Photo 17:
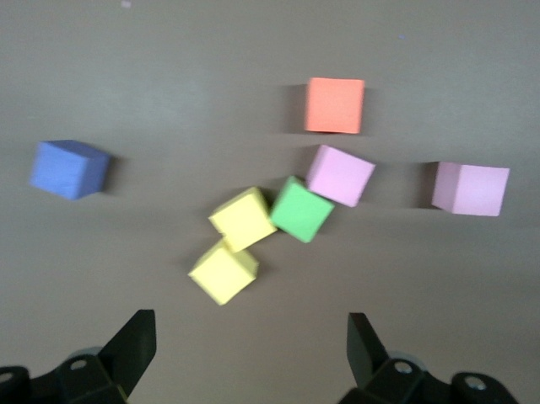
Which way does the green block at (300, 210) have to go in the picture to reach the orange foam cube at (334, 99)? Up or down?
up
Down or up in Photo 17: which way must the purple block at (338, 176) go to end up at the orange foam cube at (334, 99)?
up
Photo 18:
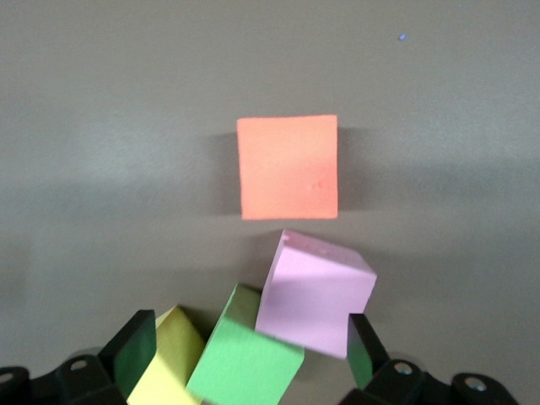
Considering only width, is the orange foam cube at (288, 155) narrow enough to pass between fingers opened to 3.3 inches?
Yep.
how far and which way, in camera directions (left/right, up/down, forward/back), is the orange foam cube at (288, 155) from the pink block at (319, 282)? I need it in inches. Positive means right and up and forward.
-0.8, +3.1, -0.3
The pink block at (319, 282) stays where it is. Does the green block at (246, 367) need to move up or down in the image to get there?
up
